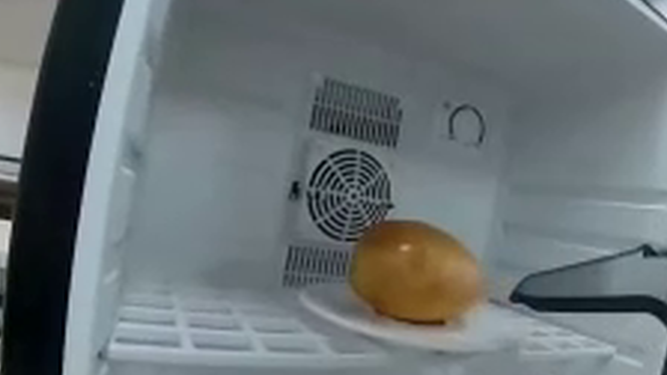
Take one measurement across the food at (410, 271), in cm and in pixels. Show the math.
Real size ≈ 9.5 cm
Endpoints: (349, 263), (487, 283)
Size in the image = √((487 − 349)² + (283 − 263)²) = 139 px
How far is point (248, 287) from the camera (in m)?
0.37
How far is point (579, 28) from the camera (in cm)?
29.1
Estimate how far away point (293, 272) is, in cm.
38.3
